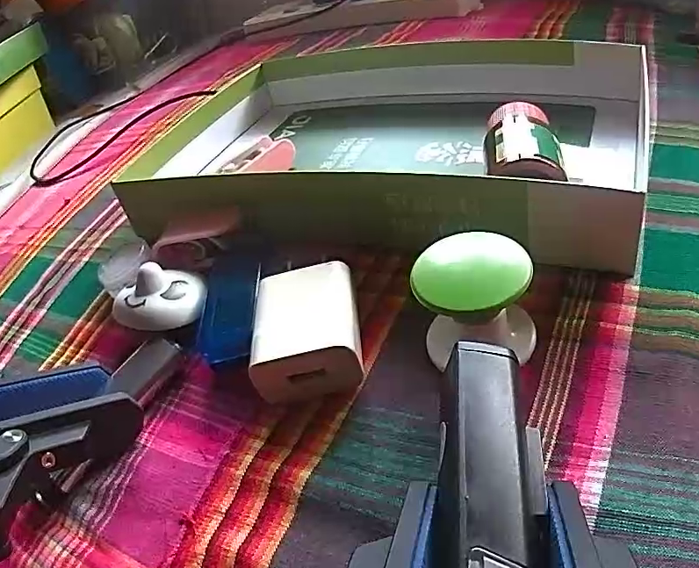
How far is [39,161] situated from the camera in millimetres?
503

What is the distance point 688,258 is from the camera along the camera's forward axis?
0.543 ft

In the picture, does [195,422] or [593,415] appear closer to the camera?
[593,415]

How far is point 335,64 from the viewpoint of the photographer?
1.062 ft

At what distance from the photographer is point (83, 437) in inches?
5.84

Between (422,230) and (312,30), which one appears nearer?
(422,230)

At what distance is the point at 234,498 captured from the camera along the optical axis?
5.71 inches

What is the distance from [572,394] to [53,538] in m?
0.178

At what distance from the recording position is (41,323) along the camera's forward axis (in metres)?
0.254

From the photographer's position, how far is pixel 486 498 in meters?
0.099

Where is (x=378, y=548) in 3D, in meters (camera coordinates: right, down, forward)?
(0.004, 0.047, 0.090)

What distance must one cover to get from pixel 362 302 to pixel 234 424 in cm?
6.1

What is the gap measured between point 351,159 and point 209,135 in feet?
0.334

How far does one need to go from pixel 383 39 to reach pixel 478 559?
1.487 feet

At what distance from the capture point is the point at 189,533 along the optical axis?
0.140 meters

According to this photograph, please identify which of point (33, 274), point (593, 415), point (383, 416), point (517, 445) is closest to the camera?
point (517, 445)

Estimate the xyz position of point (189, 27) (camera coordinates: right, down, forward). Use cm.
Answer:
(-24.7, -36.7, 69.4)

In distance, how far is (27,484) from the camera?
130 millimetres

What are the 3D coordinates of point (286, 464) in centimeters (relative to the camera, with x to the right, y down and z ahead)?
(-2.0, 5.1, 14.9)

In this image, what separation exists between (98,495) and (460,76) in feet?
0.892

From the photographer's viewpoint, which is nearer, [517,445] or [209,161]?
[517,445]

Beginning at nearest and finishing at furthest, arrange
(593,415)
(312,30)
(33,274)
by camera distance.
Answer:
(593,415), (33,274), (312,30)

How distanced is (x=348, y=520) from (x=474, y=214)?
0.349 feet
